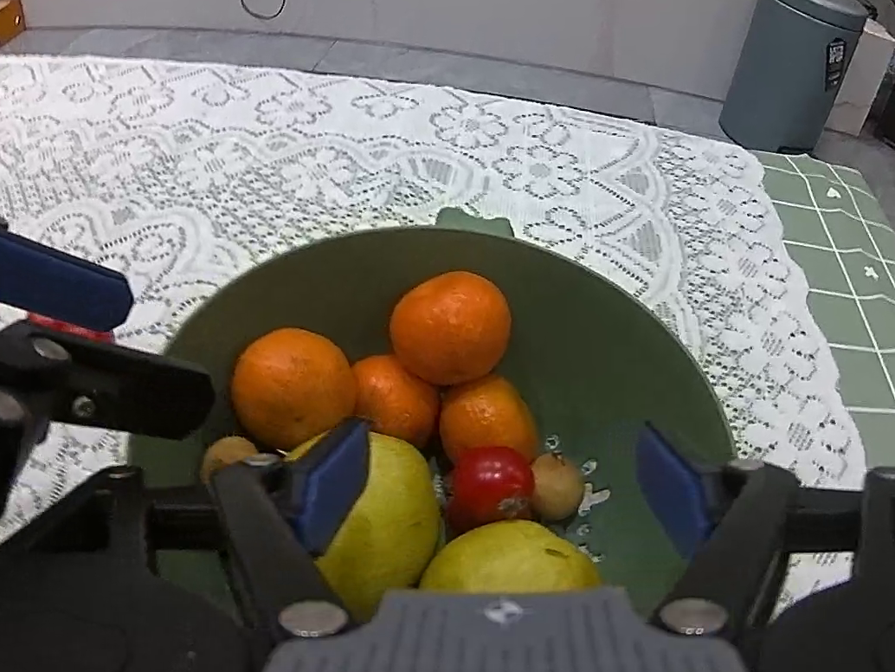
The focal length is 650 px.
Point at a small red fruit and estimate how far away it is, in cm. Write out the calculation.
Location: (490, 487)
Opposite edges: (447, 495), (533, 476)
Apparent size = sqrt((533 - 447)^2 + (495 - 476)^2) = 88 px
True size ≈ 3.1 cm
Depth = focal length * true size / apparent size = 650 * 3.1 / 88 = 22.9 cm
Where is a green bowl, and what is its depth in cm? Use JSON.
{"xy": [602, 319], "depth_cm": 25.5}
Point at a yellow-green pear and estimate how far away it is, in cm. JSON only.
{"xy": [382, 513], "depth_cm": 19.3}
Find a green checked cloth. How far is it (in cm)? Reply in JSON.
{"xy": [888, 301], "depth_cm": 40.2}
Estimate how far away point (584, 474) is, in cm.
27.2
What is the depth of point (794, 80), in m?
1.266
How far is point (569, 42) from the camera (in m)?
1.509
